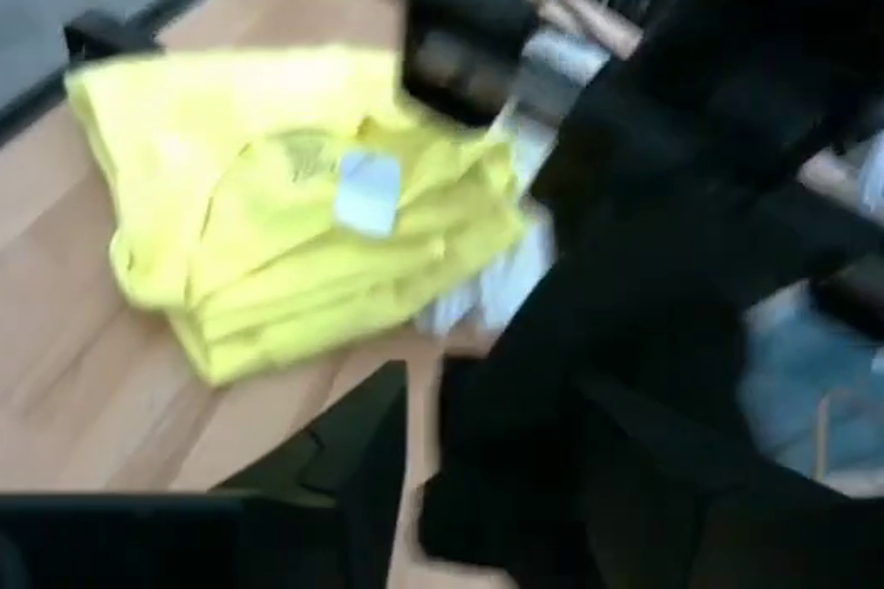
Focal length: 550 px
- Would the yellow cloth seen at x=222, y=129 make it through a 4 inches-wide passage?
- No
- How wide is the white tag seen at x=368, y=192 where the fingers would close on it?
- Approximately 1.3 inches
- How far is the white tag seen at x=368, y=192 to the yellow cloth seen at x=222, y=129?
- Approximately 3.9 inches
